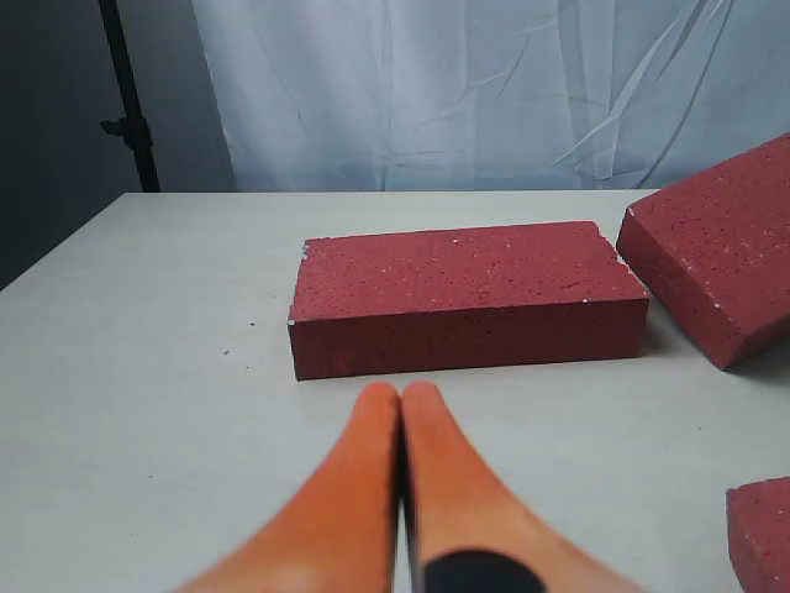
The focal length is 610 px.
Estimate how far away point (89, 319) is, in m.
0.500
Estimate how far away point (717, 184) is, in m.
0.437
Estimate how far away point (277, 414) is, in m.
0.392
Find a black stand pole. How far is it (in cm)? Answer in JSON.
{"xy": [130, 100], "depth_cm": 73.3}
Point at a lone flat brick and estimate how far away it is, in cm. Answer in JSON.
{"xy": [463, 298], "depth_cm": 40.4}
